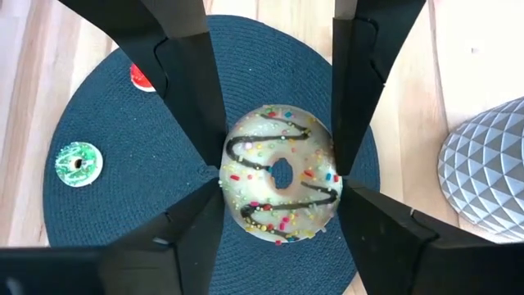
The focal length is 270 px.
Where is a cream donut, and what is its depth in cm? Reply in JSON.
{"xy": [282, 215], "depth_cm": 8.8}
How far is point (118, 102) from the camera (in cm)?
32.1
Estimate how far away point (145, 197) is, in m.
0.299
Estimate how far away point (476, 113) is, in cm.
29.4
